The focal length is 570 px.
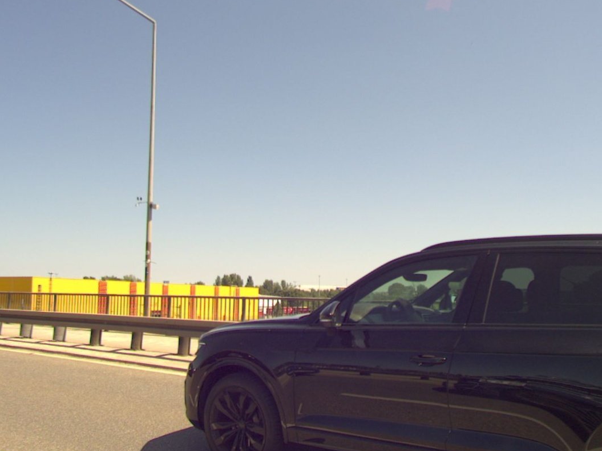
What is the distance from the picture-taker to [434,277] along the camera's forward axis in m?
3.61

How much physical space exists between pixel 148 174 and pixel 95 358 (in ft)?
21.5

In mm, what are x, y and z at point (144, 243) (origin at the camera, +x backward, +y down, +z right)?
(-15073, 477, -4168)

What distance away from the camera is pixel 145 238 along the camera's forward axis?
15174 millimetres

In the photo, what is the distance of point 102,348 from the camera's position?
1144 centimetres

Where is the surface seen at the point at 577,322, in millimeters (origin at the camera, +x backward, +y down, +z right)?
(-2904, 484, 1401)

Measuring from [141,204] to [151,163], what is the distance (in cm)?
113

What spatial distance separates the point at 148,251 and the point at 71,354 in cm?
505

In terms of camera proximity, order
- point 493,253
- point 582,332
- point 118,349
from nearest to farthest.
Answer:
point 582,332, point 493,253, point 118,349

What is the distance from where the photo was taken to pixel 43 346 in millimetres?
11812

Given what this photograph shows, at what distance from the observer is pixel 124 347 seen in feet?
38.0

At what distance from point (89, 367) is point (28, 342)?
407cm

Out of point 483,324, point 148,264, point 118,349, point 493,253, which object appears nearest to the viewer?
point 483,324

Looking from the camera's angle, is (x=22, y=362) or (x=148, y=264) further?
(x=148, y=264)

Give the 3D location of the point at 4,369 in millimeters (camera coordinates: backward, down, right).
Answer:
(-9245, 2345, -4957)

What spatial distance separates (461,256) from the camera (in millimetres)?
3590

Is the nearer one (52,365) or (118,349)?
(52,365)

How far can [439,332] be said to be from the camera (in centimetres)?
331

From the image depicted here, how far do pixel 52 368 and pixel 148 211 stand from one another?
6.69 metres

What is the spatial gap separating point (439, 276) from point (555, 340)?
0.79m

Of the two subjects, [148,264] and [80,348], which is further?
[148,264]

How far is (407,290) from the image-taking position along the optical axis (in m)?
3.59

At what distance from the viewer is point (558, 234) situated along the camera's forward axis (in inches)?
127
